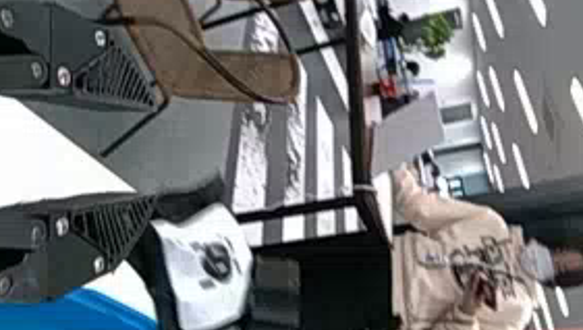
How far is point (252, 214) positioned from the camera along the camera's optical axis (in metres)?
1.44

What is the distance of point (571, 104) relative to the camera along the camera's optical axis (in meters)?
5.38

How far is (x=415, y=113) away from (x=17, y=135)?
4.035 ft

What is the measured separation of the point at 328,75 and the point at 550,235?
167.59 inches

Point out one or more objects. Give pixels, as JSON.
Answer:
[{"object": "packet", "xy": [204, 268]}]

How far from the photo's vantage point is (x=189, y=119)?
232.7 centimetres

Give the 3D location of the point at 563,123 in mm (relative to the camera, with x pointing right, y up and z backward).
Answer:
(3577, 547, -5815)

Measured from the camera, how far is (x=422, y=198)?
1750 millimetres

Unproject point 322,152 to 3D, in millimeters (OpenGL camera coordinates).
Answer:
(318, 129, -4596)

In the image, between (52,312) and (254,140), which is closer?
(52,312)

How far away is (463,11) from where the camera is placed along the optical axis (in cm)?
929.2

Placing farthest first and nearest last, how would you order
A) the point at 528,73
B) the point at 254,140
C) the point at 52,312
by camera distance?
the point at 528,73, the point at 254,140, the point at 52,312

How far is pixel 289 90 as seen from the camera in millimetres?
1513

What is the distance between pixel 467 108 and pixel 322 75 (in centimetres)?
597.6

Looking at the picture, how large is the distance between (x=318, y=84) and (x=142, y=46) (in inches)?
153.41

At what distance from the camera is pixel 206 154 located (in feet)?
7.90

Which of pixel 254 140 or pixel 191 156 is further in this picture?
pixel 254 140

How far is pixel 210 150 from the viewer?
2461 mm
